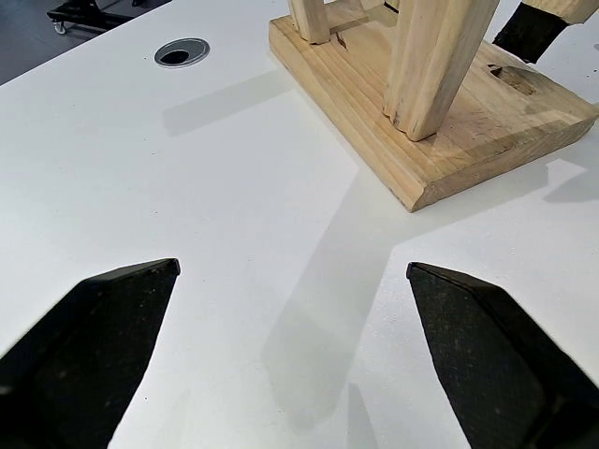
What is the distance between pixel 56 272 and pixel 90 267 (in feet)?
0.070

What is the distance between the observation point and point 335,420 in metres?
0.132

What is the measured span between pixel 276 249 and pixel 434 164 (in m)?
0.110

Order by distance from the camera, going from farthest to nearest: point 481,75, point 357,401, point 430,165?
point 481,75 > point 430,165 > point 357,401

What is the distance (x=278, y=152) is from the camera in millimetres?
222

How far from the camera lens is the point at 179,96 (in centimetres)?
26.6

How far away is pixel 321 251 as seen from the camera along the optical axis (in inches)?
6.97

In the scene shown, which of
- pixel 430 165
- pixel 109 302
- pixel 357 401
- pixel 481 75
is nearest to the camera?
pixel 109 302

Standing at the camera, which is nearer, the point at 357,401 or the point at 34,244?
the point at 357,401

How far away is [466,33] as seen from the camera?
0.390 feet

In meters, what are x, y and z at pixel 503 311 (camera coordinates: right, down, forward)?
(0.043, 0.014, 0.060)

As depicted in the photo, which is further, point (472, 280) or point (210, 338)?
point (210, 338)

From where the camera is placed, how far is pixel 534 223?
17.9 centimetres

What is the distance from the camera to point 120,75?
291mm

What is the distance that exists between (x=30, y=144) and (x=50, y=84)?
0.314 feet

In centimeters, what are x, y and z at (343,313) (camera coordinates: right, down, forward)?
(2.5, 3.8, 15.7)

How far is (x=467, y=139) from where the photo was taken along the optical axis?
0.596ft

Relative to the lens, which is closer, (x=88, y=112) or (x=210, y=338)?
(x=210, y=338)

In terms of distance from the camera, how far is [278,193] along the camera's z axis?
20.2 centimetres

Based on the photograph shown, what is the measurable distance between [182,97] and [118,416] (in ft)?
0.900

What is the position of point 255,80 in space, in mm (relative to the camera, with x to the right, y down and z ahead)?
(-41, -157, 272)

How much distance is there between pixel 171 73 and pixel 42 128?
127 mm

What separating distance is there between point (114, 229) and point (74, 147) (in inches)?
4.15
